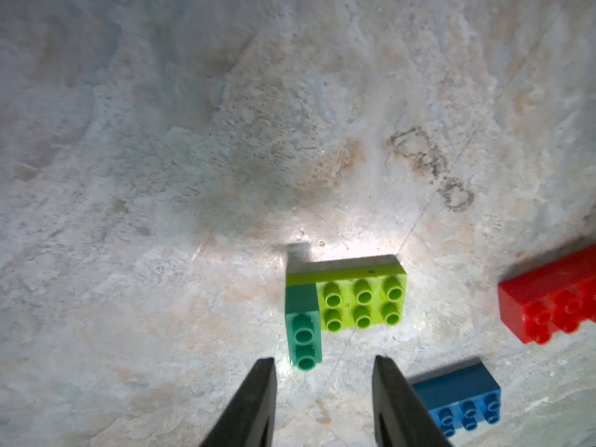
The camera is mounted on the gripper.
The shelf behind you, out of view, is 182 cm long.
> What is the projected distance from the fingertips to the dark-green brick seen at (303,332) along the approach direction, in centimeters?
1.7
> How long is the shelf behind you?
182 cm
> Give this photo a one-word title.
Bricks
> Quick one: lateral offset from the jaws to the dark-green brick seen at (303,332), in centimeters? Positive means right.
-0.9
> Does the end effector have to travel left to line up with the lime-green brick seen at (362,306)? (Y/N)
N
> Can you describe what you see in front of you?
I see several colourful plastic toy bricks on a mottled grey and tan stone-like surface. A teal-green brick sits against a lime-green one near the middle, with a blue brick and a red brick over to the right. Two dark gripper fingers reach in from the bottom edge.
> How far ahead of your fingertips is the lime-green brick seen at (362,306), counting only the way the gripper faces, in centimeters?
3.9
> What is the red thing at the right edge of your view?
A toy building brick
